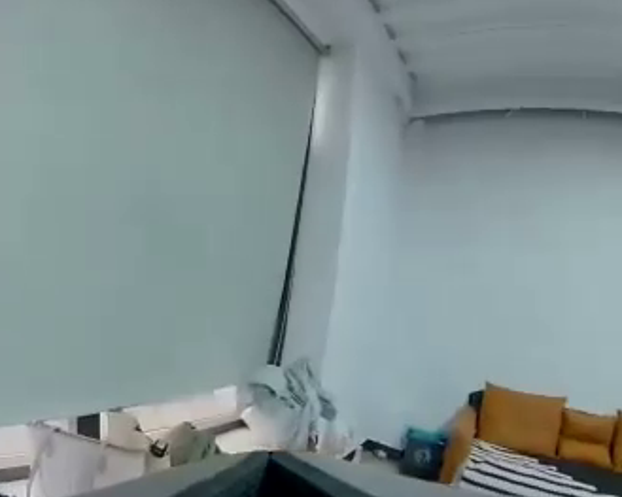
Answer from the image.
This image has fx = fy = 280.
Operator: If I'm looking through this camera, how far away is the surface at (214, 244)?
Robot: 40.3 in
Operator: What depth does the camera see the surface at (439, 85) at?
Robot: 84.6 in
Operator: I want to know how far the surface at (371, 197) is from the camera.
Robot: 64.7 in
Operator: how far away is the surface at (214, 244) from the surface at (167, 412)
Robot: 28.6 in
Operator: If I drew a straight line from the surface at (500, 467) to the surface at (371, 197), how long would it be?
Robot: 61.1 in
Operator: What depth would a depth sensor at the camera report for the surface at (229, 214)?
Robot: 42.7 in
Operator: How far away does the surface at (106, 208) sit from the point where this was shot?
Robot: 26.8 in
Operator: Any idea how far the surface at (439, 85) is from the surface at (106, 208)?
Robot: 95.7 in
